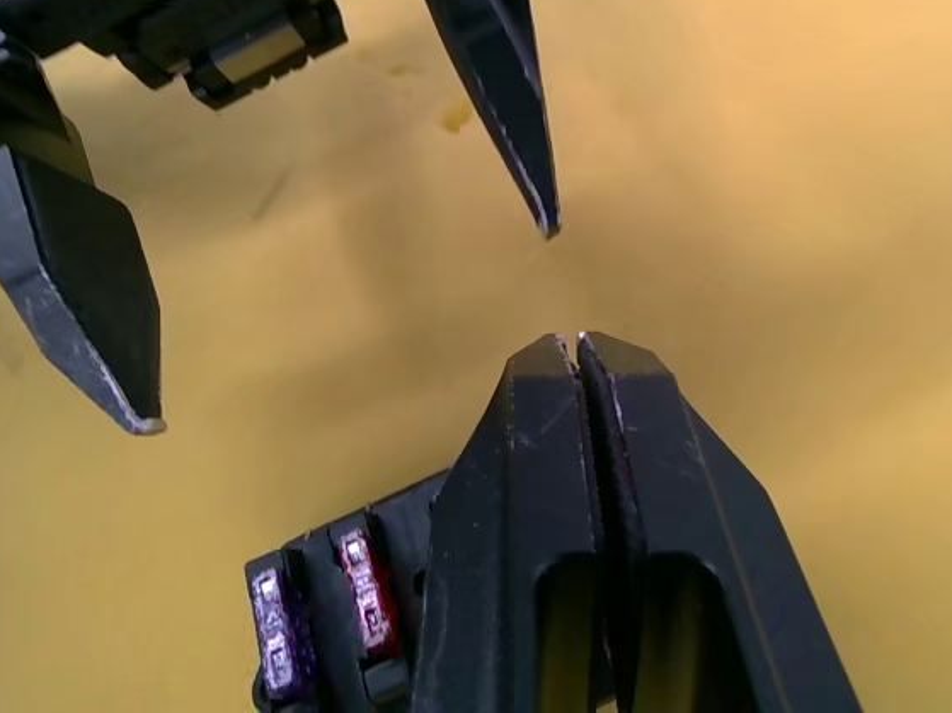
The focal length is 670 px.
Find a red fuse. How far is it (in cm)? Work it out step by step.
Location: (375, 610)
Opposite edges: (354, 532), (389, 658)
Size in the image = √((389 − 354)² + (658 − 532)²) = 131 px
True size ≈ 2.2 cm
Depth = focal length × true size ÷ size in the image = 670 × 2.2 ÷ 131 = 11.3 cm
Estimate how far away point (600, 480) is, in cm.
7.2
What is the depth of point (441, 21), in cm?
12.5
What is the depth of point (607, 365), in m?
0.08
